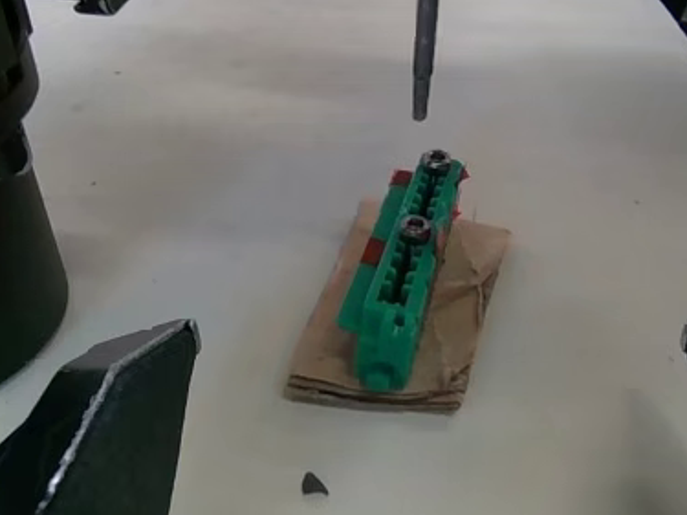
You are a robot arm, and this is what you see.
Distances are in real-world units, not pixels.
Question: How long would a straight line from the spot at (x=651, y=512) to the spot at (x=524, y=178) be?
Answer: About 8.8cm.

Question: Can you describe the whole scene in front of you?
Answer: A green plastic part with two metal screws or bolts on top and some red patches rests on a folded piece of brown paper or card. It sits on a pale, slightly marked surface, with a thin dark rod pointing down from above. Dark parts, probably of the gripper, show at the edges of the view.

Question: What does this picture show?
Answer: It shows a green plastic part with metal fasteners resting on folded brown paper on a pale surface, below the tip of a dark rod.

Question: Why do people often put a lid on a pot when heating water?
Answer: A lid keeps heat in, so the water boils faster and uses less energy.

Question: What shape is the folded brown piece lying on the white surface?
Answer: Roughly rectangular.

